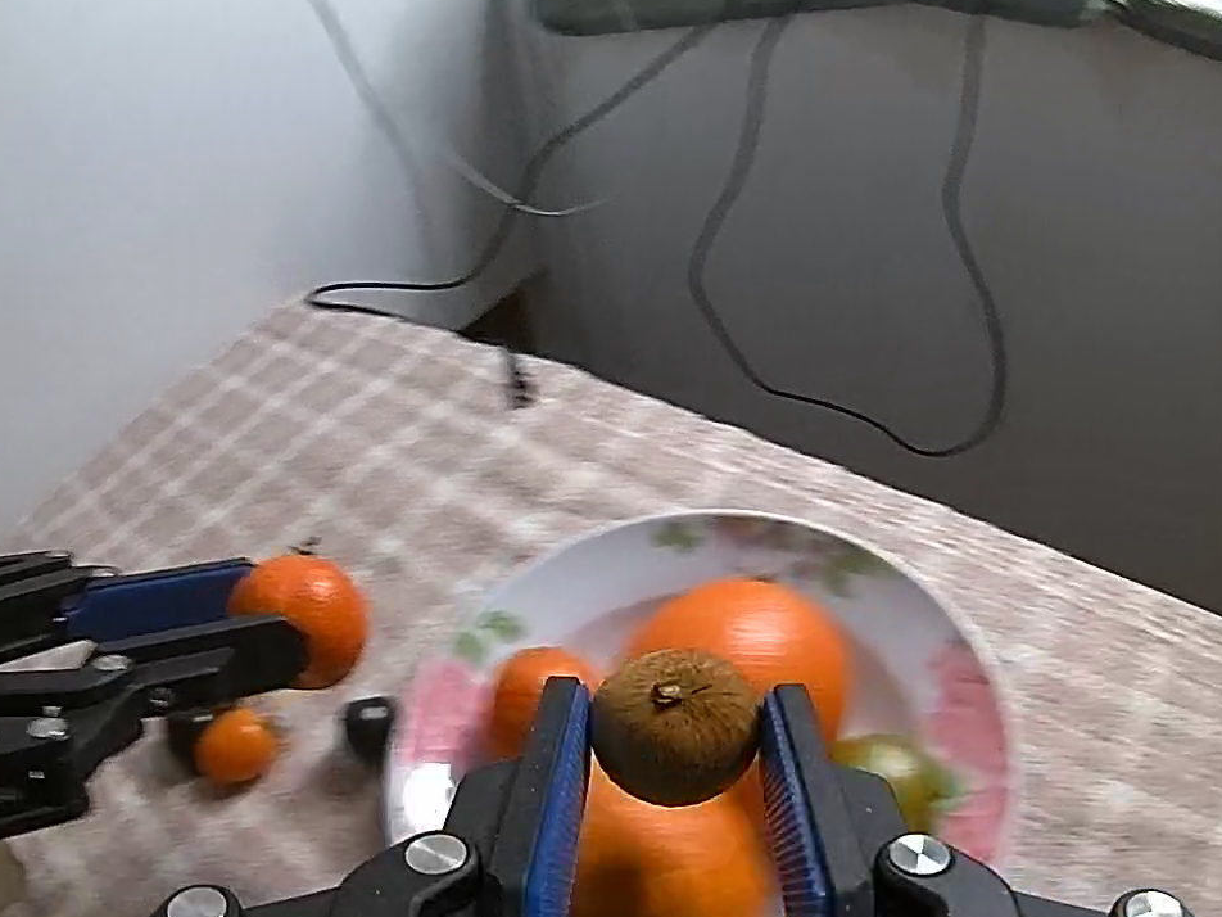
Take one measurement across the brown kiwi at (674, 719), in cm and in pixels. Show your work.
Actual span ≈ 2.5 cm
Edge pixels: (669, 807), (679, 649)
Span in the image = √((679 − 669)² + (807 − 649)²) = 158 px
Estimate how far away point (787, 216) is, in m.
0.552
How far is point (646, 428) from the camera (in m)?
0.362
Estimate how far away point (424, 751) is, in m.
0.219
